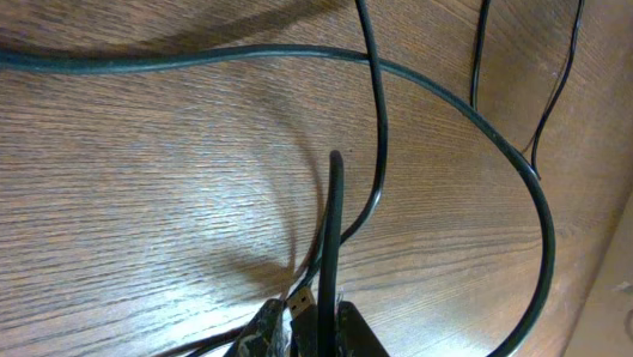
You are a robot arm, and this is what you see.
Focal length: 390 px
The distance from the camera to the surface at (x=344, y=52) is one hundred sixty millimetres.
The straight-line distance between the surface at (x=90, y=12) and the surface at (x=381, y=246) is one hundred seventy-seven millimetres.
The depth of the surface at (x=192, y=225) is one hundred thirty-nine millimetres.
